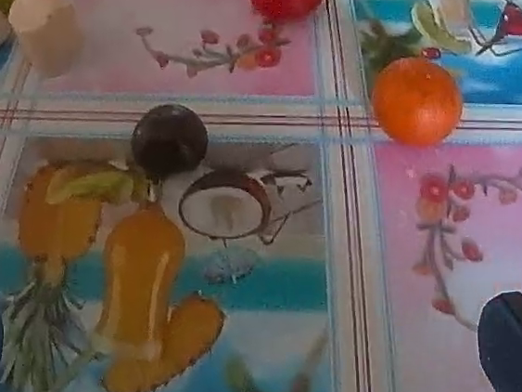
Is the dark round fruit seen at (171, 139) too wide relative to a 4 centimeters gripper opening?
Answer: no
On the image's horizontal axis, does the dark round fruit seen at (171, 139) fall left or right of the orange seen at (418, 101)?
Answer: left
